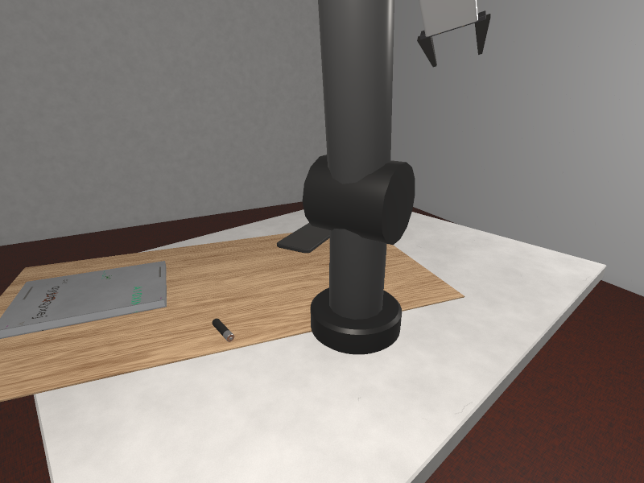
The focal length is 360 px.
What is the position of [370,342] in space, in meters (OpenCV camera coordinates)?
(0.055, 0.115, 0.413)

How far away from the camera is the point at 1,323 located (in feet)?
1.511

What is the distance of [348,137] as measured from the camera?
1.132ft

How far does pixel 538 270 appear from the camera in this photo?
0.625 metres

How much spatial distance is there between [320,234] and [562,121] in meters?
2.317

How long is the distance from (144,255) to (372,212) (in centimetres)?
50.5

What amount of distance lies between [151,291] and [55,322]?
11.8 centimetres

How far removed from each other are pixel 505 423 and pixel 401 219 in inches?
50.05

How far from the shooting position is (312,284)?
1.891ft

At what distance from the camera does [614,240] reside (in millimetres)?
2179

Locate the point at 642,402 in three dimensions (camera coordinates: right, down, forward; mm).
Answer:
(1225, 616, 1387)

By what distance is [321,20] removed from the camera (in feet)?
1.045

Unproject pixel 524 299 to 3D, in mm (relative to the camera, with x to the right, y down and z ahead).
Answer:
(300, 85, 539)

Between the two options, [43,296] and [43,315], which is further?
[43,296]

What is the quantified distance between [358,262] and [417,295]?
0.187 metres

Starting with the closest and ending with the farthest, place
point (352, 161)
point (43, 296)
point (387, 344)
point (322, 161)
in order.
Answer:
1. point (352, 161)
2. point (322, 161)
3. point (387, 344)
4. point (43, 296)

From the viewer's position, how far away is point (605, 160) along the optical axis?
214.5 centimetres

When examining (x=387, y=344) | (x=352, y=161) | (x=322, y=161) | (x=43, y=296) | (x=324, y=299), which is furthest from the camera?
(x=43, y=296)

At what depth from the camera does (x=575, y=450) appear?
3.955 ft

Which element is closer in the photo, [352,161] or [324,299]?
[352,161]

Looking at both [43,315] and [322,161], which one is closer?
[322,161]

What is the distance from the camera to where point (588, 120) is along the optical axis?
2.189 meters

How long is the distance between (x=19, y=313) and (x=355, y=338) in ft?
1.454
